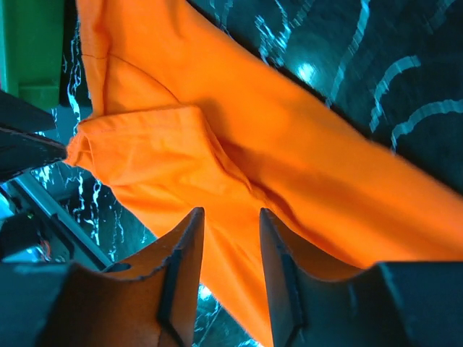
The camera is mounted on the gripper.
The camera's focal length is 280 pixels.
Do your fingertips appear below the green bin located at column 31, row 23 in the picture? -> yes
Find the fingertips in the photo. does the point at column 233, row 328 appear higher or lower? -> lower
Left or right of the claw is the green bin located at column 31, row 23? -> left
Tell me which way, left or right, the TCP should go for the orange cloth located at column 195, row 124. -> left
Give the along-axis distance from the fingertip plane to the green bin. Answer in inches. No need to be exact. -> 8 inches
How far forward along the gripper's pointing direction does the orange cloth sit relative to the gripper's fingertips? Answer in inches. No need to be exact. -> 3 inches
